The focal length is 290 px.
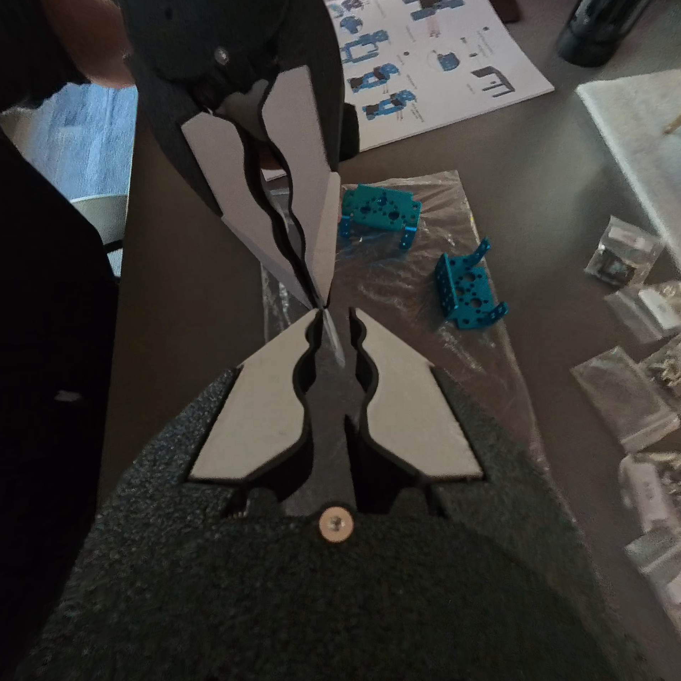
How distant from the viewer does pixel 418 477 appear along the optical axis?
63mm

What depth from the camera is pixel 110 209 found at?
0.39 meters

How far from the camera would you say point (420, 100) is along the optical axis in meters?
0.28

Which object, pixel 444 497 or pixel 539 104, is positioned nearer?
pixel 444 497

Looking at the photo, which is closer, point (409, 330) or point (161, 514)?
point (161, 514)

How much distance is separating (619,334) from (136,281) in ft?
1.20

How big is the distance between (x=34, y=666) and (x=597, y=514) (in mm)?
246

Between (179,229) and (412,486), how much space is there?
26.9 centimetres

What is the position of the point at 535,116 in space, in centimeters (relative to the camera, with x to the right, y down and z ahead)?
(18.0, -20.7, 26.6)

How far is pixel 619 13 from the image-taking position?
248mm

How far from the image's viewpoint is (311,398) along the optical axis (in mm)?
200

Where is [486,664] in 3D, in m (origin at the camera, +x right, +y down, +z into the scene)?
(0.019, 0.042, 0.038)

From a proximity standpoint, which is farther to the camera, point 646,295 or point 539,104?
point 539,104

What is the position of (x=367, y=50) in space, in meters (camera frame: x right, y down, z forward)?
(0.028, -0.298, 0.296)

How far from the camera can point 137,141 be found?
27.5 cm

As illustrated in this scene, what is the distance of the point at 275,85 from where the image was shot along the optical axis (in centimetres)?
12.1

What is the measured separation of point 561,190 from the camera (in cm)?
24.2

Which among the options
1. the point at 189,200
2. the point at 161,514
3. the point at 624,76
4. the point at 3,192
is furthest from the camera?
the point at 624,76

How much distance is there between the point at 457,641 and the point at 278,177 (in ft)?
0.96

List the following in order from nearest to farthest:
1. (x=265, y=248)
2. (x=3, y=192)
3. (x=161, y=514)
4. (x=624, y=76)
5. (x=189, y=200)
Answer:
(x=161, y=514), (x=265, y=248), (x=3, y=192), (x=189, y=200), (x=624, y=76)

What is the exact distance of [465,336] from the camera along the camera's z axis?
0.21 m

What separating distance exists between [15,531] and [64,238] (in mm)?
207

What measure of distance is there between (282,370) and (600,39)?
0.42 m
